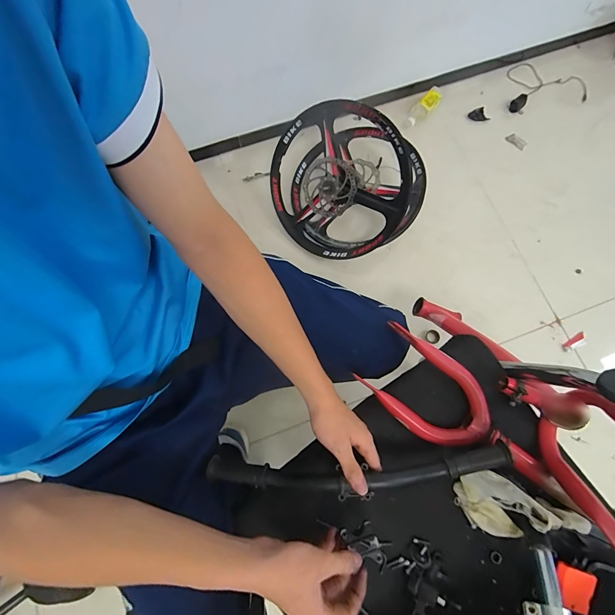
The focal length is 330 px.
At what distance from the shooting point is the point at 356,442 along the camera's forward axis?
418 millimetres

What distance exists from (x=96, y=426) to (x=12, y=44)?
1.263ft

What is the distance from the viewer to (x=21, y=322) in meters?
0.248

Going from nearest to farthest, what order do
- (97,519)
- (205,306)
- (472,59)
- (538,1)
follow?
(97,519), (205,306), (538,1), (472,59)

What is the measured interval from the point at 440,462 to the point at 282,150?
34.65 inches

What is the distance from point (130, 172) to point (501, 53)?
146.2 centimetres

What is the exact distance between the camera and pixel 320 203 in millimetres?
927

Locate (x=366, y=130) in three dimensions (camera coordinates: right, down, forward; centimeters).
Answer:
(18.8, -56.0, 105.6)

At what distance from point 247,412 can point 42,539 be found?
1.992 feet

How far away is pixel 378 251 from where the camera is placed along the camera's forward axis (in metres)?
1.068

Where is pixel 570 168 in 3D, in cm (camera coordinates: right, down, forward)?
(92.3, -48.6, 116.9)

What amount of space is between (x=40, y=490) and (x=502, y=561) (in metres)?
0.574

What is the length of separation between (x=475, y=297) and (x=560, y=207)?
0.465 m

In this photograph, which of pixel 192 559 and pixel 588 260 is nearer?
pixel 192 559

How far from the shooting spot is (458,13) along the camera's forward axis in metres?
1.071

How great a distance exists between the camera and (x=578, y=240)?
3.597 feet

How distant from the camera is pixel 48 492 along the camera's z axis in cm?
32.5

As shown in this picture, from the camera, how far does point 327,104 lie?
0.845 metres

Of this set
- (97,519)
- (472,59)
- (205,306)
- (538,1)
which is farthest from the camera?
(472,59)

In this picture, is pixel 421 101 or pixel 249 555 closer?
pixel 249 555

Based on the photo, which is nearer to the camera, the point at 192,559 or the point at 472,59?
the point at 192,559

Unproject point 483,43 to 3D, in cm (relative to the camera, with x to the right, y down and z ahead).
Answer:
(59.7, -89.5, 113.3)

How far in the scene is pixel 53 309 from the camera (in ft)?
0.881
